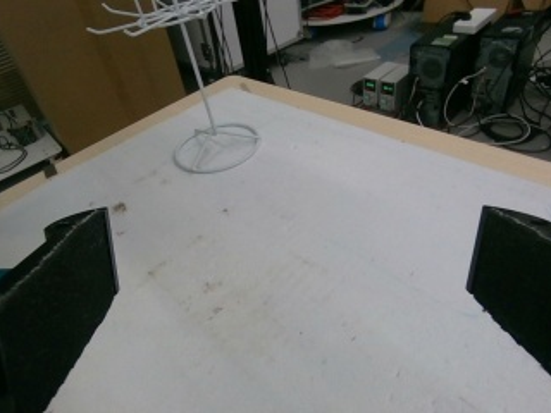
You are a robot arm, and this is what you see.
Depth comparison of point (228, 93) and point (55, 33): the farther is point (55, 33).
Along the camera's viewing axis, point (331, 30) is 3.07m out.
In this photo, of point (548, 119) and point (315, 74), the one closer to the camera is point (548, 119).
